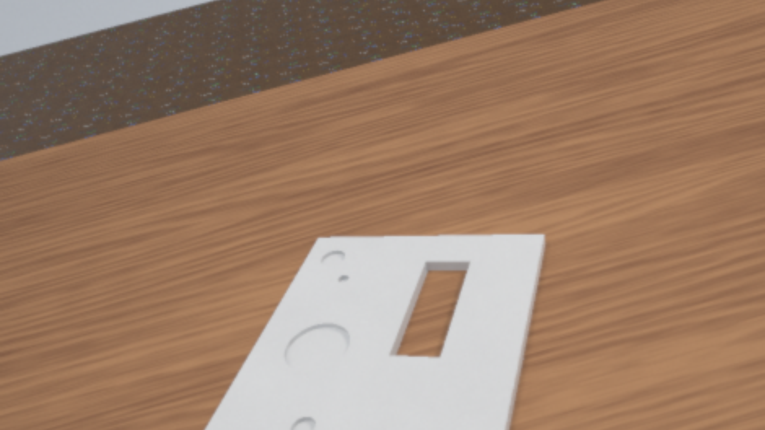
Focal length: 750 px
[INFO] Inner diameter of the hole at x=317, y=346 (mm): 44 millimeters
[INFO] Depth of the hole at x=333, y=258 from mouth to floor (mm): 3 millimeters
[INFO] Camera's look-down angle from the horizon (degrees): 32°
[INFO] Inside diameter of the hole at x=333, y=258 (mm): 19 millimeters
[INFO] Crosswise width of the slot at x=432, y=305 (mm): 33 millimeters
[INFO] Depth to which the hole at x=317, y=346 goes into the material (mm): 4 millimeters
